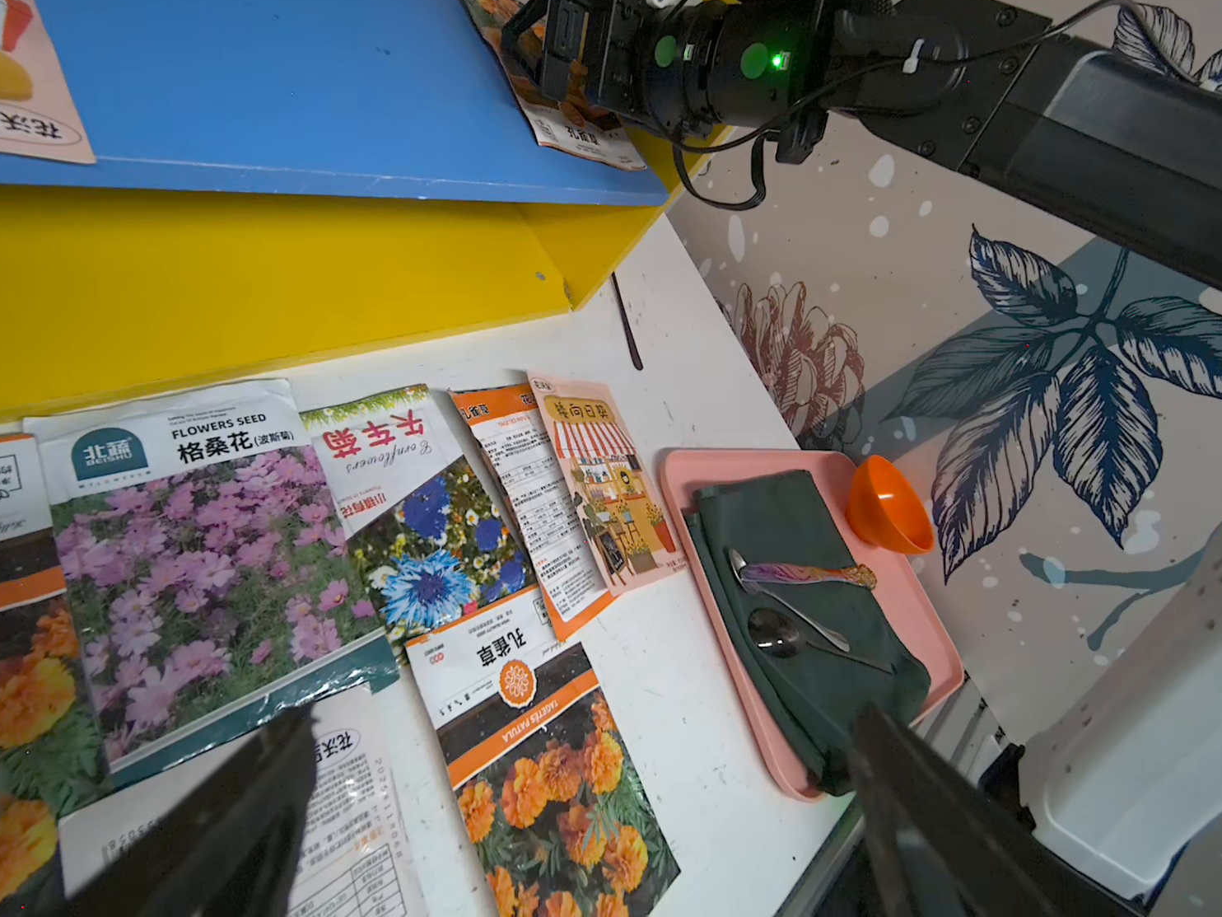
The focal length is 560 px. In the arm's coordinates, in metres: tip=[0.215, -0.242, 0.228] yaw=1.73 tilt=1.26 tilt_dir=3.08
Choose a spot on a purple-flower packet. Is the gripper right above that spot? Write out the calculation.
Purple-flower packet: pixel (188, 544)
Where the gripper would land: (282, 848)
Gap right in the image: about -0.079 m
Gap up in the image: about 0.104 m
Image right, in the arm's axes = (cos(yaw), sin(yaw)) = (cos(1.73), sin(1.73)) = (-0.159, 0.987)
Image up, in the arm's axes = (-sin(yaw), cos(yaw)) = (-0.987, -0.159)
Move = gap right * image right + gap up * image up = -0.079 * (-0.159, 0.987) + 0.104 * (-0.987, -0.159) = (-0.090, -0.095) m
New position = tip + move = (0.215, -0.242) + (-0.090, -0.095) = (0.125, -0.337) m
Distance to move = sqrt((-0.090)^2 + (-0.095)^2) = 0.131 m
Lined up (within 0.02 m)? 0.131 >= 0.02, so no
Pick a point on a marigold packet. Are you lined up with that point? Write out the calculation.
Marigold packet: pixel (538, 741)
Where the gripper would land: (282, 848)
Gap right in the image: about 0.120 m
Gap up in the image: about 0.052 m
Image right, in the arm's axes = (cos(yaw), sin(yaw)) = (cos(1.73), sin(1.73)) = (-0.159, 0.987)
Image up, in the arm's axes = (-sin(yaw), cos(yaw)) = (-0.987, -0.159)
Move = gap right * image right + gap up * image up = 0.120 * (-0.159, 0.987) + 0.052 * (-0.987, -0.159) = (-0.070, 0.110) m
New position = tip + move = (0.215, -0.242) + (-0.070, 0.110) = (0.145, -0.132) m
Distance to move = sqrt((-0.070)^2 + 0.110^2) = 0.130 m
Lined up (within 0.02 m)? 0.130 >= 0.02, so no
